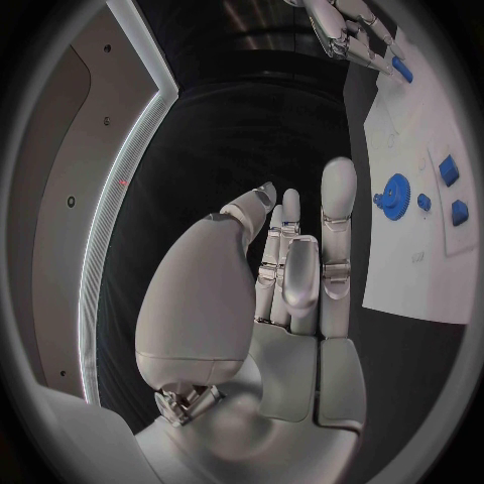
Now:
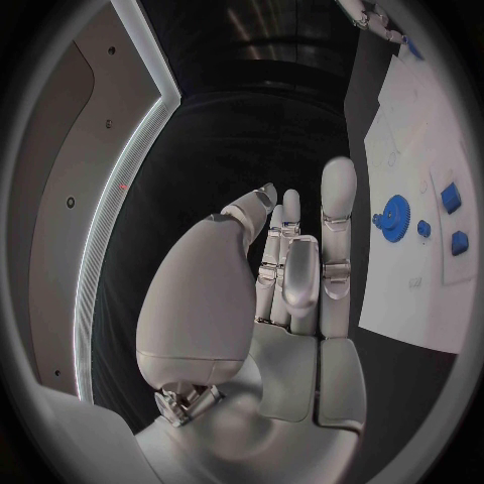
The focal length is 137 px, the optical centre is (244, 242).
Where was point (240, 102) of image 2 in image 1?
[238, 92]
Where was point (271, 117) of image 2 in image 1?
[270, 106]
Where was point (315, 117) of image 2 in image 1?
[314, 105]
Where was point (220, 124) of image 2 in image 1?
[219, 115]
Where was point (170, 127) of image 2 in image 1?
[169, 121]
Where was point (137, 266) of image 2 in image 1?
[140, 260]
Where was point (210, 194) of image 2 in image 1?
[210, 184]
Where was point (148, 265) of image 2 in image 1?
[151, 259]
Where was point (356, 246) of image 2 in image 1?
[357, 228]
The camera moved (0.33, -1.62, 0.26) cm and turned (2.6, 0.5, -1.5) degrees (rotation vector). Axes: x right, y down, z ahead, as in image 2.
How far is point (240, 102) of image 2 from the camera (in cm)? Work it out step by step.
In image 1: (238, 92)
Lens distortion: too large to triangulate
Estimated depth: about 82.3 cm
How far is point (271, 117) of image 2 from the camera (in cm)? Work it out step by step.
In image 1: (270, 106)
Lens distortion: too large to triangulate
Estimated depth: about 71.4 cm
